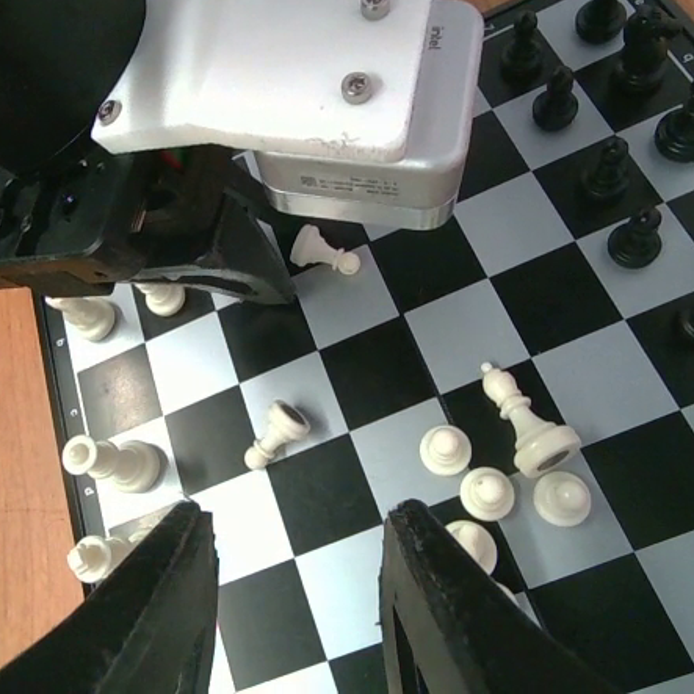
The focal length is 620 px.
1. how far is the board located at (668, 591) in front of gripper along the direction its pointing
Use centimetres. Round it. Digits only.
5
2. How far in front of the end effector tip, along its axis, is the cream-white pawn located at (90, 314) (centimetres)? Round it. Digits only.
14
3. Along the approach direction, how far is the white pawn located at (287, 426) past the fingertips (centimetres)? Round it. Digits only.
10
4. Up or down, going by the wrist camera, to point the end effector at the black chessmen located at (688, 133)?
up
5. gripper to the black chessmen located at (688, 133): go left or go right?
right
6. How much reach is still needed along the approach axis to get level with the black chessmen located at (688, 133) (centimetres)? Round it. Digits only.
14
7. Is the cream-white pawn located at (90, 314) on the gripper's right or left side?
left
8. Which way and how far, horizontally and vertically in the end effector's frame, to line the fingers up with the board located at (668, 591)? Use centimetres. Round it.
10 right, then 7 down
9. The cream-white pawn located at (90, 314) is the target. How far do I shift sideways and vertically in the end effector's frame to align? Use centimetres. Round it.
8 left, then 3 down
